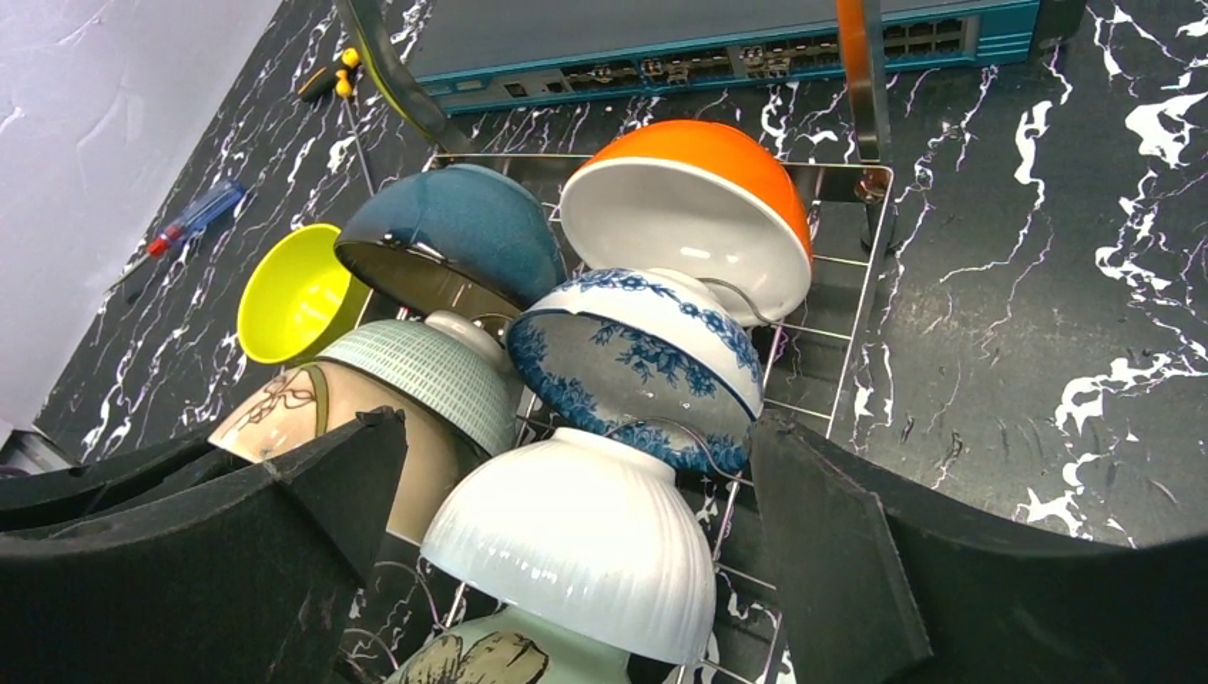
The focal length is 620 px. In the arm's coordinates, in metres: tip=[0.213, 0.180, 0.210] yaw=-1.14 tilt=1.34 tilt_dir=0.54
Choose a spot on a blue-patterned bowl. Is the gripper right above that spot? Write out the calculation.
Blue-patterned bowl: pixel (651, 328)
Going straight down, the gripper lands at: (754, 534)
Gap right in the picture ~ -0.001 m
Gap up in the picture ~ 0.055 m
Picture right, in the arm's axes = (cos(yaw), sin(yaw)) = (cos(-1.14), sin(-1.14)) = (0.418, -0.909)
Picture up, in the arm's axes = (-sin(yaw), cos(yaw)) = (0.909, 0.418)
Move = gap right * picture right + gap up * picture up = -0.001 * (0.418, -0.909) + 0.055 * (0.909, 0.418) = (0.050, 0.024) m
Goal = tip + move = (0.213, 0.180) + (0.050, 0.024) = (0.263, 0.204) m
Distance to move = sqrt(0.050**2 + 0.024**2) = 0.055 m
Lined up (within 0.02 m)? 0.055 >= 0.02, so no
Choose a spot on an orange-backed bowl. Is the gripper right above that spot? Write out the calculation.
Orange-backed bowl: pixel (681, 203)
Going straight down, the gripper lands at: (754, 534)
Gap right in the picture ~ 0.006 m (as if seen from straight overhead; perspective puts the point's pixel left of the landing spot)
Gap up in the picture ~ 0.129 m
Picture right, in the arm's axes = (cos(yaw), sin(yaw)) = (cos(-1.14), sin(-1.14)) = (0.418, -0.909)
Picture up, in the arm's axes = (-sin(yaw), cos(yaw)) = (0.909, 0.418)
Move = gap right * picture right + gap up * picture up = 0.006 * (0.418, -0.909) + 0.129 * (0.909, 0.418) = (0.120, 0.048) m
Goal = tip + move = (0.213, 0.180) + (0.120, 0.048) = (0.333, 0.228) m
Distance to move = sqrt(0.120**2 + 0.048**2) = 0.129 m
Lined up (within 0.02 m)? 0.129 >= 0.02, so no
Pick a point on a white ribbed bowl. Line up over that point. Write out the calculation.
White ribbed bowl: pixel (564, 530)
Going straight down, the gripper lands at: (754, 534)
Gap right in the picture ~ -0.035 m
Gap up in the picture ~ -0.014 m
Picture right, in the arm's axes = (cos(yaw), sin(yaw)) = (cos(-1.14), sin(-1.14)) = (0.418, -0.909)
Picture up, in the arm's axes = (-sin(yaw), cos(yaw)) = (0.909, 0.418)
Move = gap right * picture right + gap up * picture up = -0.035 * (0.418, -0.909) + (-0.014) * (0.909, 0.418) = (-0.027, 0.026) m
Goal = tip + move = (0.213, 0.180) + (-0.027, 0.026) = (0.186, 0.206) m
Distance to move = sqrt((-0.027)**2 + 0.026**2) = 0.037 m
Lined up already (within 0.02 m)? 0.037 >= 0.02, so no
